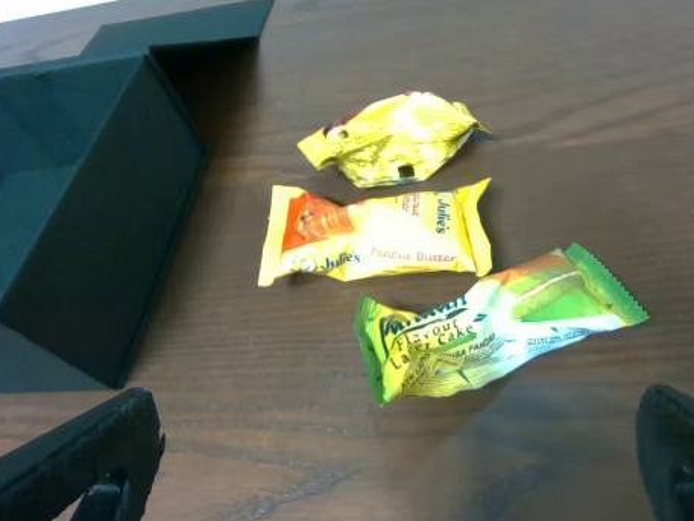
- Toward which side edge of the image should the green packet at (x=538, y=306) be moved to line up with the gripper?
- left
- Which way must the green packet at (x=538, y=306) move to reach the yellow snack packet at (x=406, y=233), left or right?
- left
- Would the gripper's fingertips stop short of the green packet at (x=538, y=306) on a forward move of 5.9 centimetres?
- yes
